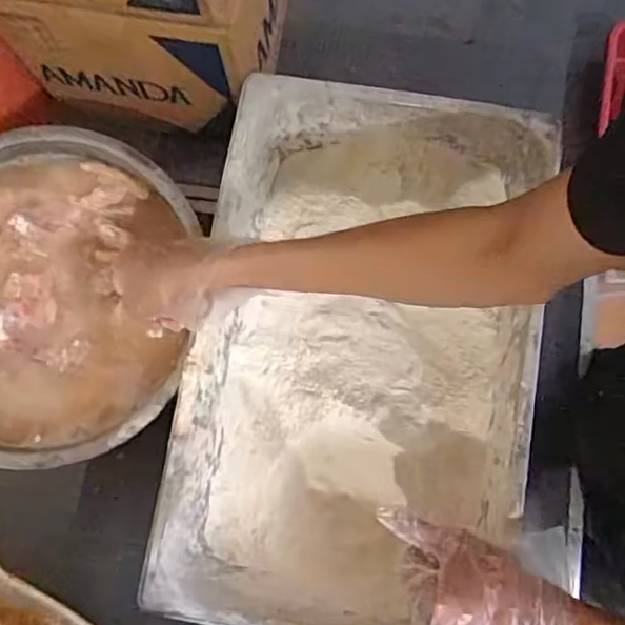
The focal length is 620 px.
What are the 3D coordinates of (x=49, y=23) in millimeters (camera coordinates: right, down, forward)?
(-245, -271, 594)

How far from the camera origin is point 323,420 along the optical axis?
67.7 centimetres

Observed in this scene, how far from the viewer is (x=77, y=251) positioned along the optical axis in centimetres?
65.8

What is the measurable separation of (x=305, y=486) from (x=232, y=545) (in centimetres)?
9.9

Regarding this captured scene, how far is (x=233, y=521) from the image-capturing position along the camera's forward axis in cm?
68.4

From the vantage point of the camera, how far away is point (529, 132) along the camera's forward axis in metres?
0.619

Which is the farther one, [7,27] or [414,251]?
[7,27]

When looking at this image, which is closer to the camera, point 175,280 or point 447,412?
point 175,280

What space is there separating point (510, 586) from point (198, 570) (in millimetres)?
295

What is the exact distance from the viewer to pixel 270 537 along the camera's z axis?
681 millimetres

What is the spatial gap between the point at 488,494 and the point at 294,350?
10.30 inches

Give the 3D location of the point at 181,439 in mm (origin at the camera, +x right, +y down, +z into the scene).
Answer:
(-121, 118, 584)

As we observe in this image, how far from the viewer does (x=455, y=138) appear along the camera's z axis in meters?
0.662

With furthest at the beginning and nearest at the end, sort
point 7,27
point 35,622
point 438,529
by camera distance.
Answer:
point 7,27 → point 438,529 → point 35,622

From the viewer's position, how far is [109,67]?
0.650 meters

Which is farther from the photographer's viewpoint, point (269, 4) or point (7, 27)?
point (269, 4)

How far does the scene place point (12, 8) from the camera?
0.581 meters

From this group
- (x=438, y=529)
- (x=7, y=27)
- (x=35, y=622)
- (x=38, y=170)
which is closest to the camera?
(x=35, y=622)

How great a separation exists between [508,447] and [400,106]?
1.168ft

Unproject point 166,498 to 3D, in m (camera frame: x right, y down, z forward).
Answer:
(-0.132, 0.169, 0.573)

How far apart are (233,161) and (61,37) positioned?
0.198m

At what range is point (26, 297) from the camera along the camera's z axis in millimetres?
648

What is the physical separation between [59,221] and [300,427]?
33.9cm
